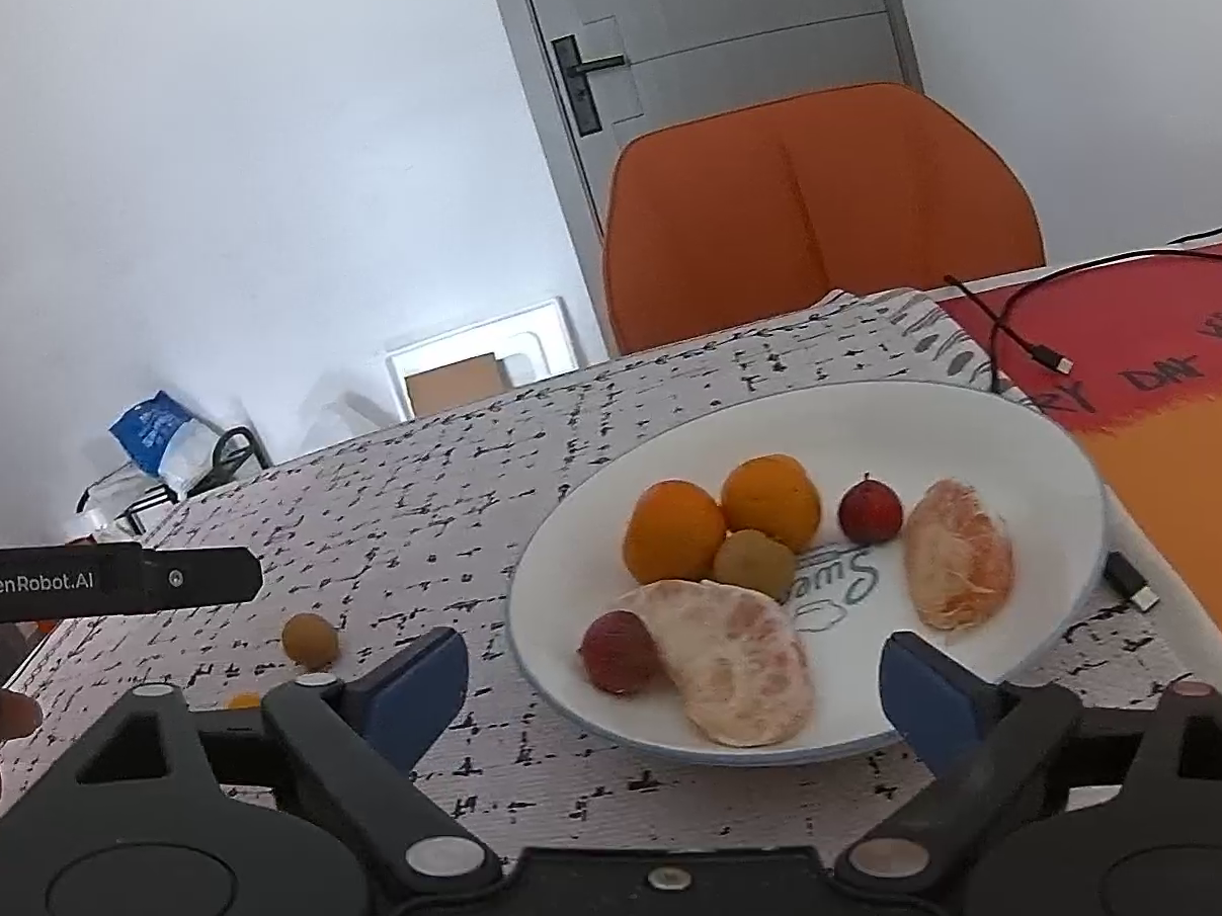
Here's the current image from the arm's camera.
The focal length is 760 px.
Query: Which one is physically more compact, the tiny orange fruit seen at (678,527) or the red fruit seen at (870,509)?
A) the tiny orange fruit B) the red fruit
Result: B)
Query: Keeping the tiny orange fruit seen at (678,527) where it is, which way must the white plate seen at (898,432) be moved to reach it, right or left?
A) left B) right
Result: A)
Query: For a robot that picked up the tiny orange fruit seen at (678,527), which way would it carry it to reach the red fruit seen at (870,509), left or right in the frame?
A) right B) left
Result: A)
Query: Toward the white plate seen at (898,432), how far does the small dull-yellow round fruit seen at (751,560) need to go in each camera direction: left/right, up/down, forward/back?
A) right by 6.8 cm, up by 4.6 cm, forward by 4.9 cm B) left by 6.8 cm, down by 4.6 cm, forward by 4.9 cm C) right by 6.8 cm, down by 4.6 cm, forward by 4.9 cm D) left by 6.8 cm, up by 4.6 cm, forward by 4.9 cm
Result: A)
